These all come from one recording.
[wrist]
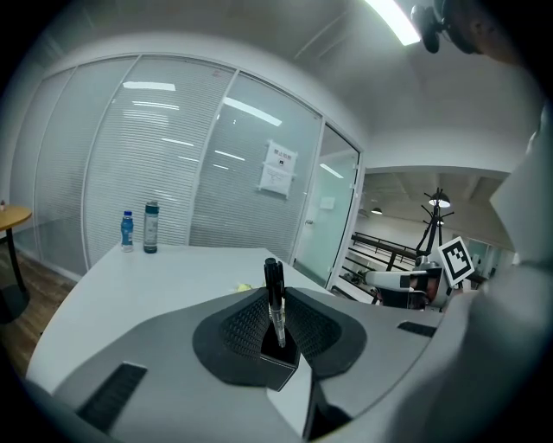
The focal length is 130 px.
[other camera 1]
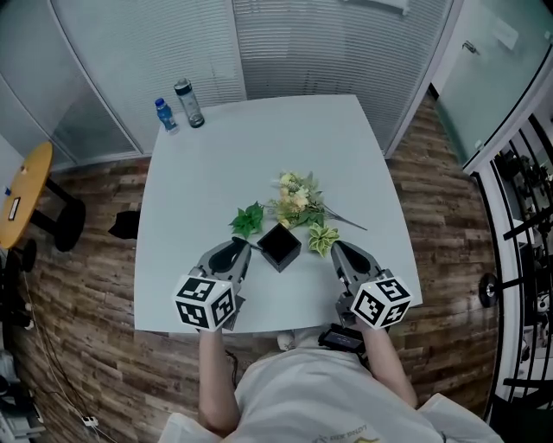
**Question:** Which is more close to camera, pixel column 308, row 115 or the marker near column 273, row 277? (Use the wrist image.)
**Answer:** the marker near column 273, row 277

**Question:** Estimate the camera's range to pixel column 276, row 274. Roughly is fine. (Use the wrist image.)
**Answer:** roughly 105 millimeters

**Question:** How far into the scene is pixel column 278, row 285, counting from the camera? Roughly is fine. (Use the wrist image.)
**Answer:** roughly 107 millimeters

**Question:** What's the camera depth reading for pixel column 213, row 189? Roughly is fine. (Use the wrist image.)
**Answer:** roughly 1011 millimeters

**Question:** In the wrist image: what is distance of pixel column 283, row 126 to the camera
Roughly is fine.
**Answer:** roughly 1173 millimeters

